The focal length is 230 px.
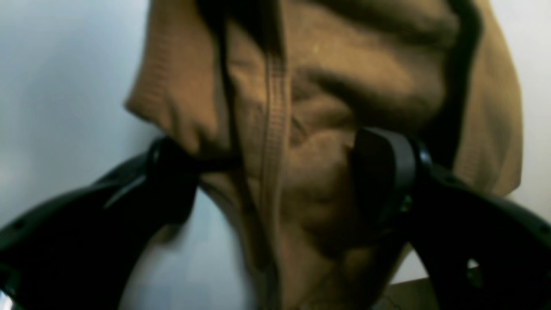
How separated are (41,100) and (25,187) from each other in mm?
38

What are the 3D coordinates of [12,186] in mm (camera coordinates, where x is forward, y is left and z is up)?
(96, 112, -12)

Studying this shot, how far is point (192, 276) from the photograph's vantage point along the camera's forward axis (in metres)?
0.128

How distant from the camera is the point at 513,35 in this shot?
9.97 inches

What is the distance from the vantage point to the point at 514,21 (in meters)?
0.253

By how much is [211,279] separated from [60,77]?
122mm

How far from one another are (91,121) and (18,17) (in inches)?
1.90

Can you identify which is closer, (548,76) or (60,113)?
(60,113)

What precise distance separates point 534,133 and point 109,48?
431 millimetres

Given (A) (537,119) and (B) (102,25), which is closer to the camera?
(B) (102,25)

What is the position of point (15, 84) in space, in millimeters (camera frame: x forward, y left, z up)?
(94, 110, 30)

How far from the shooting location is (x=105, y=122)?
0.352ft

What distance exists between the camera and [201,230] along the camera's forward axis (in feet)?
0.419

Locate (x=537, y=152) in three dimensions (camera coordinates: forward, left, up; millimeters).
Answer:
(287, -322, 7)

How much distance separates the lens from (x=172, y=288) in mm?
124

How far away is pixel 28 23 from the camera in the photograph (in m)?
0.095

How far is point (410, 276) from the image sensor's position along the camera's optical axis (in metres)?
0.195

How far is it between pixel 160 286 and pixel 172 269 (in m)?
0.010

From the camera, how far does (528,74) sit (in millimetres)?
270

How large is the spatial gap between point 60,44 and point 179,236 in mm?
103
